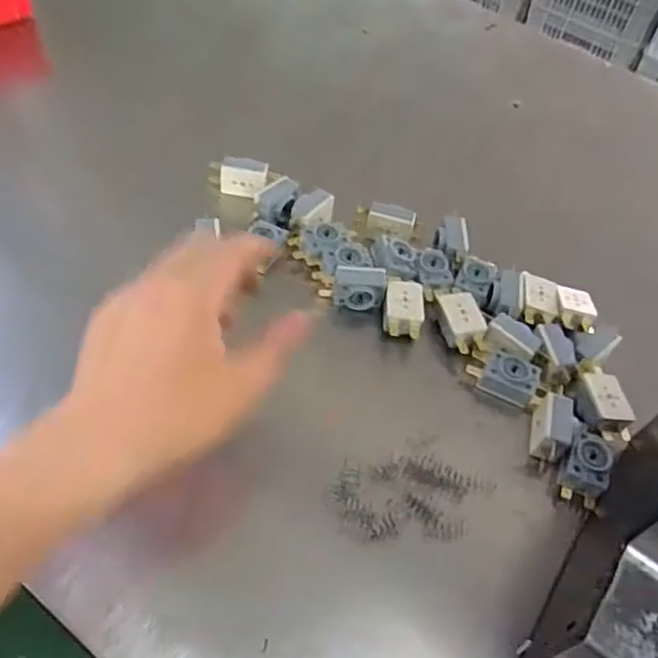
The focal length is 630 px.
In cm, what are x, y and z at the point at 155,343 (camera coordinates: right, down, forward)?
(-8.3, 0.7, 30.3)

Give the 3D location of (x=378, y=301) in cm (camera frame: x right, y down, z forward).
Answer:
(3.7, -2.1, 47.4)

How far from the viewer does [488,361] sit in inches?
17.51

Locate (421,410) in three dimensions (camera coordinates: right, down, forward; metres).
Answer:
(0.063, 0.056, 0.431)

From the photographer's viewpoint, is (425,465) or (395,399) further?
(395,399)

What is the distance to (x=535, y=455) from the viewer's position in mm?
415

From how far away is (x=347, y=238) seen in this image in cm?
51.3

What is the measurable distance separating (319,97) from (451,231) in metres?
0.426

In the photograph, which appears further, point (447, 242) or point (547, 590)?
point (447, 242)

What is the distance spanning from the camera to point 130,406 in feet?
0.976

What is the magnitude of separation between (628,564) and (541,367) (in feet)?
0.591

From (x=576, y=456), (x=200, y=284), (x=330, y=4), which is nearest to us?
(x=200, y=284)

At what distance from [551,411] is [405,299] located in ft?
0.421

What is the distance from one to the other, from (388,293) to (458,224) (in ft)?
0.319

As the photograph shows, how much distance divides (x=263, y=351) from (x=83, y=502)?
0.112 metres

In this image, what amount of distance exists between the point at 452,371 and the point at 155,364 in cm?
24.2

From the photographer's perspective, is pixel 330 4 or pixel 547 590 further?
pixel 330 4

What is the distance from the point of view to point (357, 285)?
1.534 ft

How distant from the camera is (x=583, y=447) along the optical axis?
0.409 meters

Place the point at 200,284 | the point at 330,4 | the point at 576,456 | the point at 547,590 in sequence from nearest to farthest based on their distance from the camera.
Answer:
the point at 200,284, the point at 547,590, the point at 576,456, the point at 330,4

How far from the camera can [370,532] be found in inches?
14.58

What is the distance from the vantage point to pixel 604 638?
0.897 ft

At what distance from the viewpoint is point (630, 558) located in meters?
0.298
